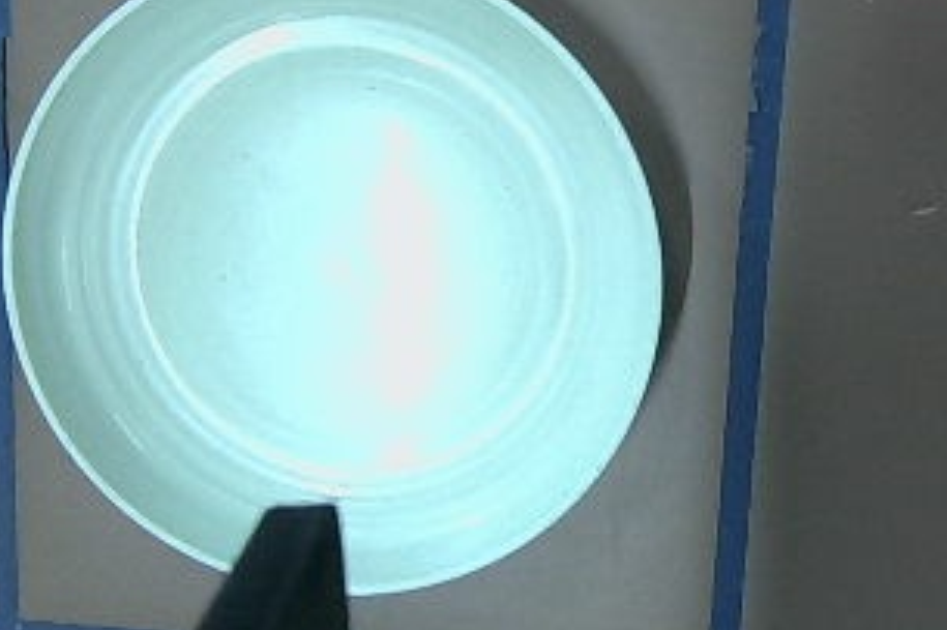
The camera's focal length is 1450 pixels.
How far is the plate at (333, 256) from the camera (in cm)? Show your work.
Actual size ≈ 19.6 cm
Edges: (6, 205), (660, 323)
Size in the image = √((660 − 6)² + (323 − 205)²) = 665 px
Distance from the camera = focal length × actual size / size in the image = 1450 × 19.6 / 665 = 42.7 cm
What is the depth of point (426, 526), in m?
0.449
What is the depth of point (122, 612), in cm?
47.8
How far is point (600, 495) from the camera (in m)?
0.463
